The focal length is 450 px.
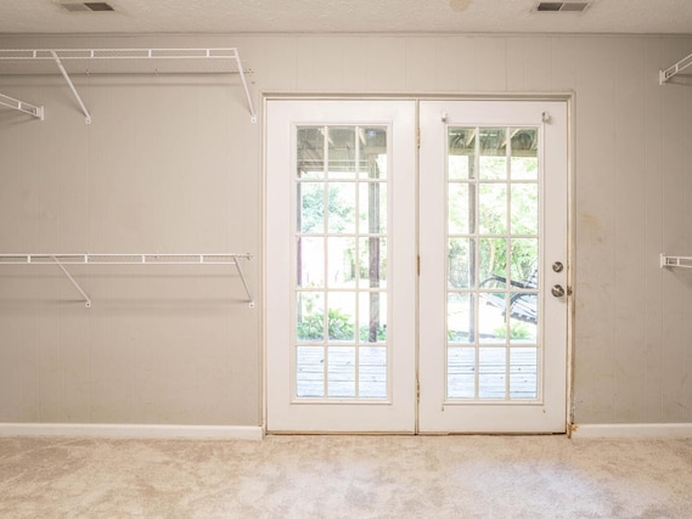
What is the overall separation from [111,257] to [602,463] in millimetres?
2887

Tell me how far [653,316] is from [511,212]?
101cm

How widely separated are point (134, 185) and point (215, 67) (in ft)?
2.69

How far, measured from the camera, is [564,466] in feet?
7.34

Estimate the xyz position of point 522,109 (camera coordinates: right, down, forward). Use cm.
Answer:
(102, -86, 257)

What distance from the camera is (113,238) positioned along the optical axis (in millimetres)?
2624

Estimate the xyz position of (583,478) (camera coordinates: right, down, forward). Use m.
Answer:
(1.13, 1.05, 2.12)

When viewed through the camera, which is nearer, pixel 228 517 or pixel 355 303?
pixel 228 517

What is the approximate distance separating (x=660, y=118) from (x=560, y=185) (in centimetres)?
68

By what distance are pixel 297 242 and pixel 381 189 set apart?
0.58 meters

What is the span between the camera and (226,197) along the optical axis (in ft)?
8.53

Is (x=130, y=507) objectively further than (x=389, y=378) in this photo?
No

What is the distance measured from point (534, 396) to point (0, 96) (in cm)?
345

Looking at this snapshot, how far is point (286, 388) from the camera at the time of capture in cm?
263

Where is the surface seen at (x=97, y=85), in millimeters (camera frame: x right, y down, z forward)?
(-1423, -998, 2618)

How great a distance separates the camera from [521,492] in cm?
201

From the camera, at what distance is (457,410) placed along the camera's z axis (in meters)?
2.60

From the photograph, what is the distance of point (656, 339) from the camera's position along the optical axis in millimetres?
2540

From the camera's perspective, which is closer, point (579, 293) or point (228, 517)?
point (228, 517)

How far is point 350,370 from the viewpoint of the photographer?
8.64ft

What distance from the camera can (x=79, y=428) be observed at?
2635 mm
